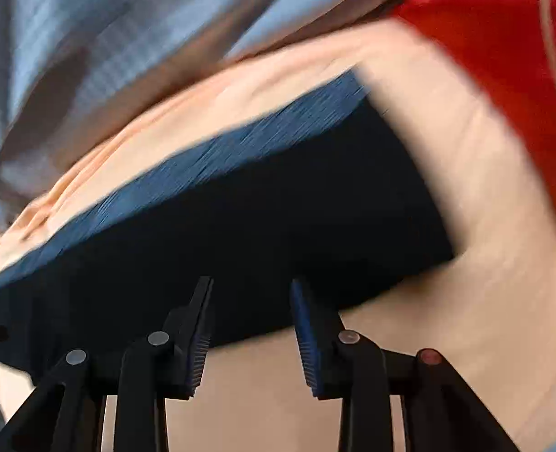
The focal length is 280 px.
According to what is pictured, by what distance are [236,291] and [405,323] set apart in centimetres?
11.7

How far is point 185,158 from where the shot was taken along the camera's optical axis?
0.780 ft

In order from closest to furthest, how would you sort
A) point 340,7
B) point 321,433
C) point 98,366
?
point 98,366
point 321,433
point 340,7

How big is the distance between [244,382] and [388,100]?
0.234 meters

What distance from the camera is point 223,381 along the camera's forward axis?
0.187 m

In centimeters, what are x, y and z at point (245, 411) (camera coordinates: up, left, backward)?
(-14.0, 2.1, -17.7)

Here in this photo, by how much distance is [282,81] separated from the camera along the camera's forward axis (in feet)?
0.724

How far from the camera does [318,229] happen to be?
7.33 inches

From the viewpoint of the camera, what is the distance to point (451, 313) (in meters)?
0.147

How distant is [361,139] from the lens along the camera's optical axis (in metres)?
0.190

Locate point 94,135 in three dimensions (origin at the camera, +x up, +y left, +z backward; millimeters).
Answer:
(108, 221, -274)

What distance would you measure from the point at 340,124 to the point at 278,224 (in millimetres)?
88

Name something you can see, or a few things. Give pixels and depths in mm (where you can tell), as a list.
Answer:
- red embroidered cloth (531, 63)
- pants (240, 231): 203 mm

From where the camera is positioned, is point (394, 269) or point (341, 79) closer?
point (394, 269)

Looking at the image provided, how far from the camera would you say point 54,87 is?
0.186 meters

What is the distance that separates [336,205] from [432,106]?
0.107 m

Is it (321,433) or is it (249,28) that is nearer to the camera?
(321,433)

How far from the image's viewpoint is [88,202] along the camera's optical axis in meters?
0.291
